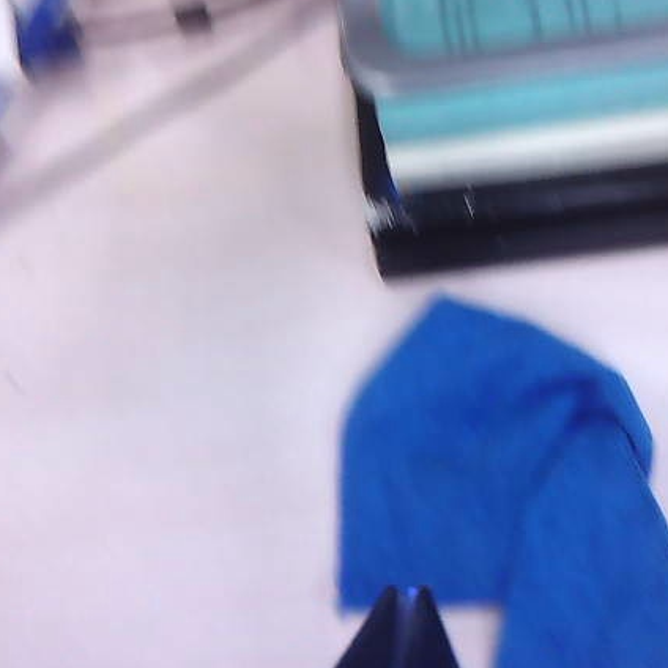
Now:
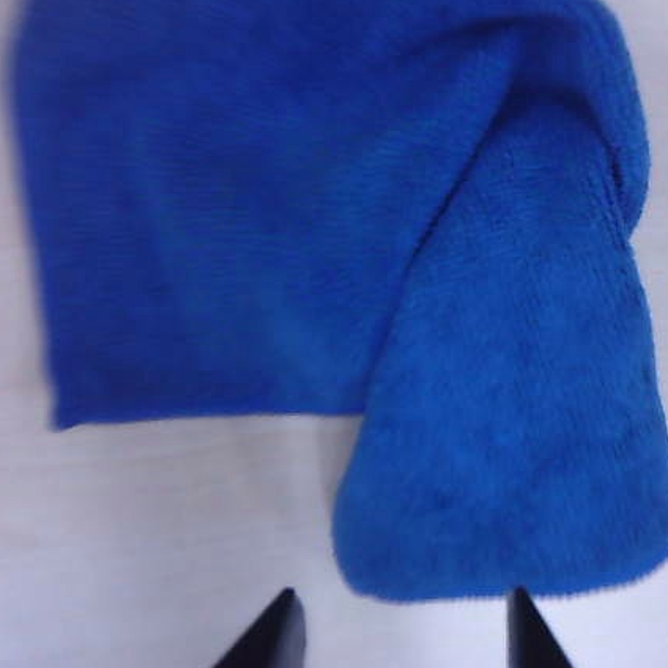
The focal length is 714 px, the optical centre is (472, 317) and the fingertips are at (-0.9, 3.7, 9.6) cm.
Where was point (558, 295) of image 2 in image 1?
[610, 506]
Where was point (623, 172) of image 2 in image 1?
[636, 445]
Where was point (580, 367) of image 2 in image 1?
[626, 545]
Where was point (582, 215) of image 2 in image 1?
[617, 466]
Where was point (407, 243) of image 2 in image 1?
[529, 488]
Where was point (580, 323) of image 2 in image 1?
[623, 520]
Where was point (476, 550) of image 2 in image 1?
out of view
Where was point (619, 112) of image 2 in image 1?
[629, 416]
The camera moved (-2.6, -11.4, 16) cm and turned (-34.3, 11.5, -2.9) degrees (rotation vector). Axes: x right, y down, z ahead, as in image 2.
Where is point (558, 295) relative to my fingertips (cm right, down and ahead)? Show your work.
Match in image 1: (610, 506)
Lens distortion: small
Without the rotation = (610, 506) rotated by (34.3, -11.5, 2.9) degrees = (464, 67)
Parallax in y = 67 - 295 = -228 px
Pixels from centre = 67 - 317 = -250 px
Depth = (focal length * move down - pixels from centre * move ahead) / parallax = (714 * (-11.4) - (-250) * 16) / (-228) = (-8139.6 - (-4000)) / (-228) = -4139.6 / (-228) = 18.2 cm
Right of the camera = (x - centre x) * depth / focal length = (558 - 472) * 18.2 / 714 = 2.2 cm
Down from the camera = (y - centre y) * depth / focal length = (295 - 317) * 18.2 / 714 = -0.6 cm
From the fingertips = (right, down, depth) - fingertips = (2.2, -0.6, 18.2) - (-0.9, 3.7, 9.6) = (3.1, -4.3, 8.6) cm
Between the fingers? no
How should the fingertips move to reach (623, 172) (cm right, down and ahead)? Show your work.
Match in image 1: (636, 445)
Lens distortion: small
Without the rotation = (636, 445) rotated by (34.3, -11.5, 2.9) degrees = (497, 3)
Parallax in y = 3 - 172 = -169 px
Pixels from centre = 3 - 317 = -314 px
Depth = (focal length * move down - pixels from centre * move ahead) / parallax = (714 * (-11.4) - (-314) * 16) / (-169) = (-8139.6 - (-5024)) / (-169) = -3115.6 / (-169) = 18.4 cm
Right of the camera = (x - centre x) * depth / focal length = (623 - 472) * 18.4 / 714 = 3.9 cm
Down from the camera = (y - centre y) * depth / focal length = (172 - 317) * 18.4 / 714 = -3.7 cm
From the fingertips = (right, down, depth) - fingertips = (3.9, -3.7, 18.4) - (-0.9, 3.7, 9.6) = (4.8, -7.4, 8.8) cm
Between the fingers? no
